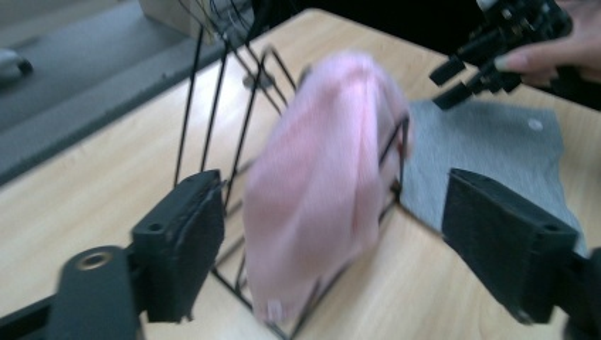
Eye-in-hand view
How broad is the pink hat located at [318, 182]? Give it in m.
That'd be about 0.070 metres.
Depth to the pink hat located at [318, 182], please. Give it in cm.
Roughly 14.9 centimetres from the viewpoint.
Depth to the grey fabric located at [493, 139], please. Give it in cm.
39.4 centimetres.
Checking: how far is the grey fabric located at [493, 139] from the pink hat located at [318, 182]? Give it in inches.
~13.6 inches
